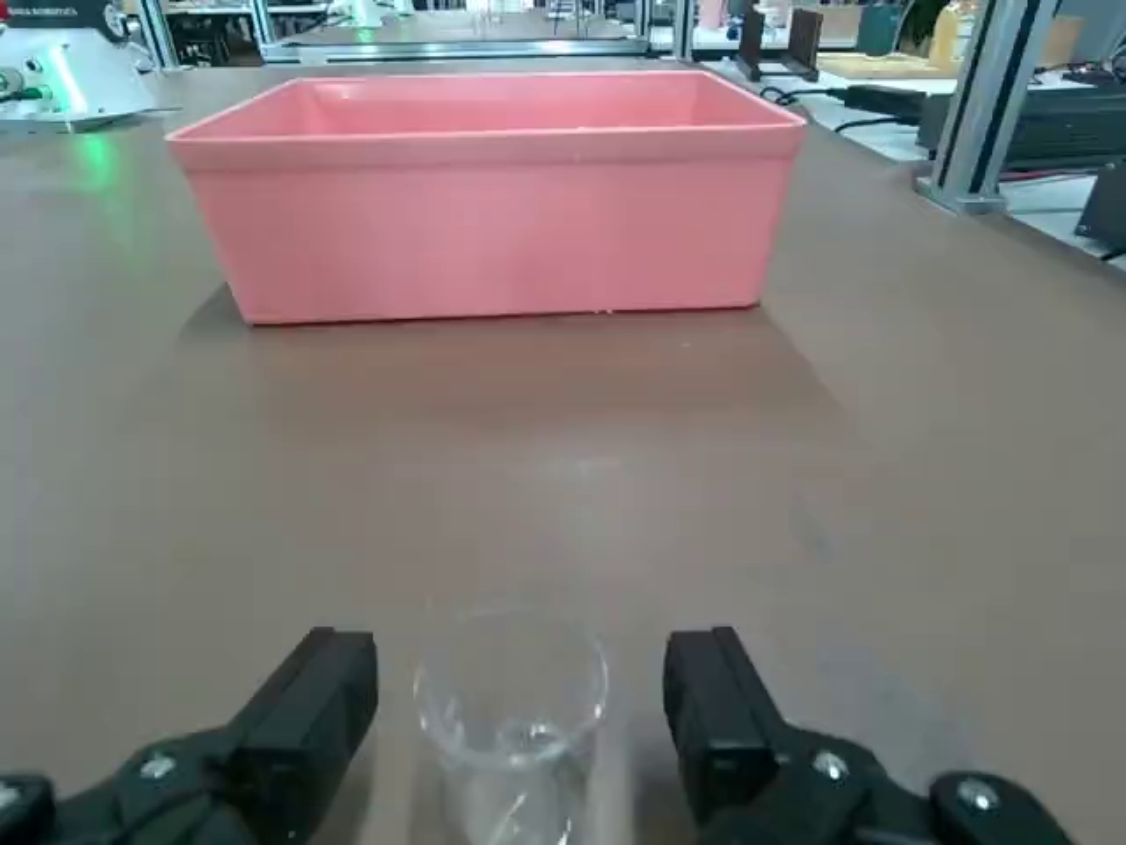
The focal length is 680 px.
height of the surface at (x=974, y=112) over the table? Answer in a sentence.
Measured up from the table, the surface at (x=974, y=112) is at 0.071 metres.
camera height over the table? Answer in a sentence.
The lens's height over the table is 0.166 metres.
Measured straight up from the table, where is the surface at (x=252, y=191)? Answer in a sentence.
The surface at (x=252, y=191) is 0.078 metres above the table.
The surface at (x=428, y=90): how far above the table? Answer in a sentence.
The surface at (x=428, y=90) is 0.093 metres above the table.
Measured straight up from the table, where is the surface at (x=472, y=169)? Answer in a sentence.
The surface at (x=472, y=169) is 0.086 metres above the table.
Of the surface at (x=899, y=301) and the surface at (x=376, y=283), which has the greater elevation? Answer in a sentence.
The one that's higher is the surface at (x=376, y=283).
